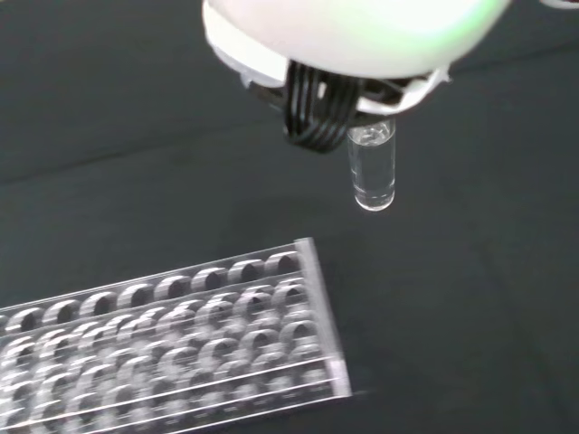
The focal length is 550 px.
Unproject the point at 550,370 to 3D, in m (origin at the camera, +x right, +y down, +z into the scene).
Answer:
(0.165, 0.097, 0.356)

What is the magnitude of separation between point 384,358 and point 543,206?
0.575 ft

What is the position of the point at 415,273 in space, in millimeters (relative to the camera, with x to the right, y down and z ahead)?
(91, 41, 407)

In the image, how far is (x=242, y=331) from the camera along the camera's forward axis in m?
0.394

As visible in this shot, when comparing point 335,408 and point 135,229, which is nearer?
point 335,408

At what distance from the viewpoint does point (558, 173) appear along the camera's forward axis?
1.458 ft

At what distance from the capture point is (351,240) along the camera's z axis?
430mm

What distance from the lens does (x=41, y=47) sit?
629mm

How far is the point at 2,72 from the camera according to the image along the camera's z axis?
609mm

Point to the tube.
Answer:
(373, 174)

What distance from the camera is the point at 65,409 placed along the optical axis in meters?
0.374

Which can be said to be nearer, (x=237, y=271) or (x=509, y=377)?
(x=509, y=377)

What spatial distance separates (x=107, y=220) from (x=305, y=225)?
0.557ft

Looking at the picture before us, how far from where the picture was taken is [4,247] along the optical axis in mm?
467

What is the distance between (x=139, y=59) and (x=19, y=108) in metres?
0.132

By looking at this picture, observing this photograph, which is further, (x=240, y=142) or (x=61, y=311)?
(x=240, y=142)

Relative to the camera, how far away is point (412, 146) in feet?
1.571

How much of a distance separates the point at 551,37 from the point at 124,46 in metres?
0.440
